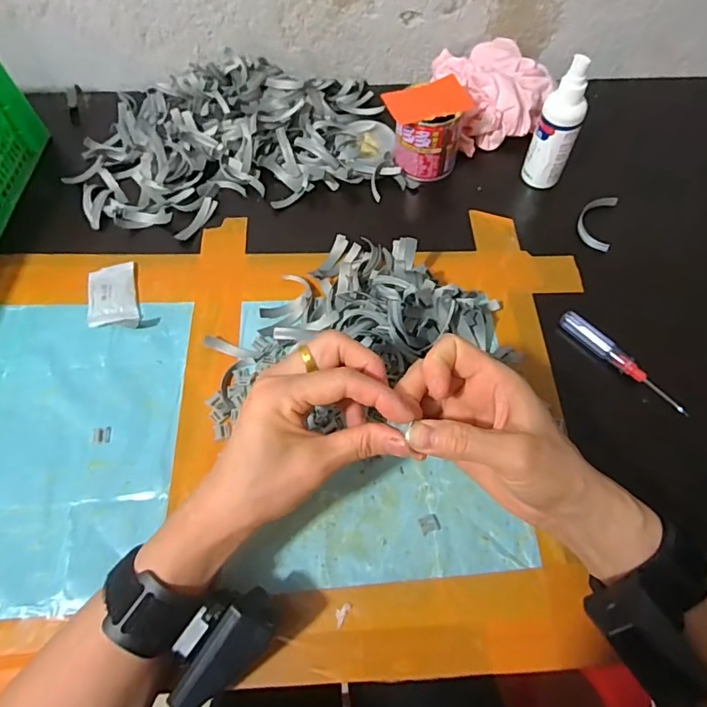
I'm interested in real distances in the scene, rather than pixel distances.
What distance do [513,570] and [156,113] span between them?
575 millimetres

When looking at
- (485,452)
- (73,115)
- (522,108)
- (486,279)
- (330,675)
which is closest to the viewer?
(485,452)

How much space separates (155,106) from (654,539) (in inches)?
24.54

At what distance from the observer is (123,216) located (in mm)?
500

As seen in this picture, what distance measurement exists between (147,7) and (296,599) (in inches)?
23.04

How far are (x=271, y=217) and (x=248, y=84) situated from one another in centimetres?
15.2

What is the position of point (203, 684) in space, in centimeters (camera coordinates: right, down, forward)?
(-8.3, 18.5, 29.6)

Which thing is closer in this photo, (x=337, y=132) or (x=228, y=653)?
(x=228, y=653)

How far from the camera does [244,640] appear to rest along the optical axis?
0.958 ft

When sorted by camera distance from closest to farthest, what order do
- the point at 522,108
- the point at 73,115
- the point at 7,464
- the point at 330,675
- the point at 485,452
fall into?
the point at 485,452, the point at 330,675, the point at 7,464, the point at 522,108, the point at 73,115

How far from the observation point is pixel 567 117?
44.1 centimetres

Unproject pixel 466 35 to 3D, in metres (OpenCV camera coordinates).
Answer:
(0.130, -0.364, 0.558)

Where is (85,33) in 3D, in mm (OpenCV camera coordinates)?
(-291, -349, 555)

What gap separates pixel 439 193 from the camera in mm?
549

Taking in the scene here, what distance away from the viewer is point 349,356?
0.984 ft

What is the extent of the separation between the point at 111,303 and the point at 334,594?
30.4 cm

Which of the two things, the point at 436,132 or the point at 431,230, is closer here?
the point at 436,132

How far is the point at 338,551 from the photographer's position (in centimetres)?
35.8

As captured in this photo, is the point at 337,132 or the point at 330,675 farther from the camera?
the point at 337,132

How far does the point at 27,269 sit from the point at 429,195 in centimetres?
40.4

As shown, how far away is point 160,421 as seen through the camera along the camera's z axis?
0.406 m

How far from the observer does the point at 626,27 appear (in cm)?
54.5

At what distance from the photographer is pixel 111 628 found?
27.9 centimetres
